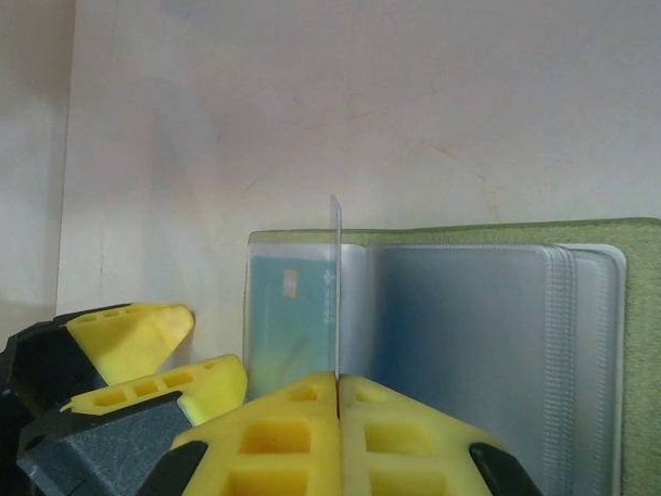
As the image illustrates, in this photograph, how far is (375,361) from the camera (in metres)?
0.141

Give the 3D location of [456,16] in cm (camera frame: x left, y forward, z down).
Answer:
(-3.9, 12.9, -7.1)

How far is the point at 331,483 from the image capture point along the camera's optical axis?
0.056 meters

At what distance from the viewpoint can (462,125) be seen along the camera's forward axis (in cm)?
12.5

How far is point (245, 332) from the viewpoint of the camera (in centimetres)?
19.8

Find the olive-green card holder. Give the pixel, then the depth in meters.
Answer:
[639, 343], 0.091 meters

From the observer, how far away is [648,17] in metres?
0.092

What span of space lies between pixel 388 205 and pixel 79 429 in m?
0.122

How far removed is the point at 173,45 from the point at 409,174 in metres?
0.242

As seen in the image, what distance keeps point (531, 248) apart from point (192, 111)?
9.00 inches

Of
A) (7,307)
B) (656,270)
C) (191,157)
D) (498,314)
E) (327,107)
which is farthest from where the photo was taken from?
(7,307)

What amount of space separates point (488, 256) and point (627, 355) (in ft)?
0.128

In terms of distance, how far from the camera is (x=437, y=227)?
0.427 feet

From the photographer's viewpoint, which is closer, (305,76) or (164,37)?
(305,76)

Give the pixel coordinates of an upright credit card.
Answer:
(330,289)

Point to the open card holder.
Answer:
(645, 310)

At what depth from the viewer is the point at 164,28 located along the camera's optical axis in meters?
0.313

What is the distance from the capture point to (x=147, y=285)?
12.30 inches

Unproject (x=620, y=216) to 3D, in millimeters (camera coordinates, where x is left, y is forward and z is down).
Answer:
(-66, 95, -7)

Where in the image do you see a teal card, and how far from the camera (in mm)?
(287, 321), 167 mm

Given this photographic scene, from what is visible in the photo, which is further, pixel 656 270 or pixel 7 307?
pixel 7 307
